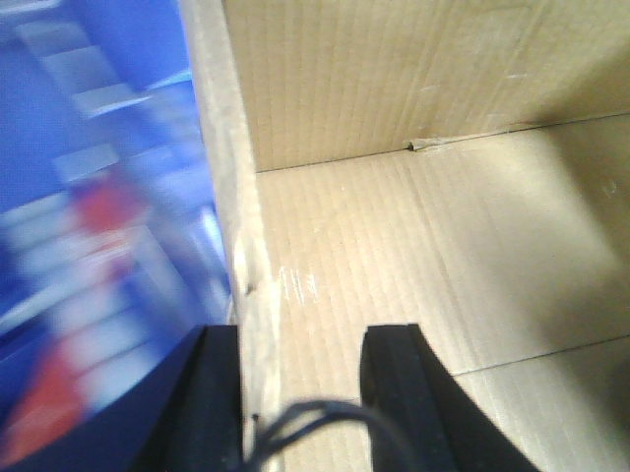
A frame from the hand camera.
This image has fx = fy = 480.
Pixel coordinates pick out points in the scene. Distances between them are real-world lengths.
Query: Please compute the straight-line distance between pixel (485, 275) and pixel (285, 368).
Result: 13.6 cm
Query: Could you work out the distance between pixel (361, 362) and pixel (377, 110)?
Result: 21.8 cm
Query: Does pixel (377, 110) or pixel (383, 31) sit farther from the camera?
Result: pixel (377, 110)
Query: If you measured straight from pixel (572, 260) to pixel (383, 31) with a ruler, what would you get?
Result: 19.2 cm
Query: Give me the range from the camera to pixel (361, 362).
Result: 10.4 cm
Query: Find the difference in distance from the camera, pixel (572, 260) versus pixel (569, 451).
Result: 5.1 cm
